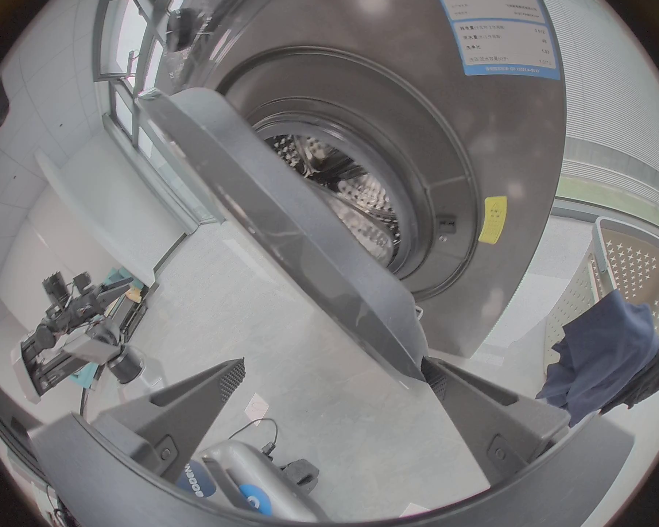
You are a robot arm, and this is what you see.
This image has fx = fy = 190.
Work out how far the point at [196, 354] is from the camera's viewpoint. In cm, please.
89.7 centimeters
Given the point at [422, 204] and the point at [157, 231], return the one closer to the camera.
the point at [422, 204]
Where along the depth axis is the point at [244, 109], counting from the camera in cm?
17.8 centimeters
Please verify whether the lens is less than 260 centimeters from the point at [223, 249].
yes
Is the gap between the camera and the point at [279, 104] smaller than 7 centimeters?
no
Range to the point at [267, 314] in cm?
88.2 centimeters
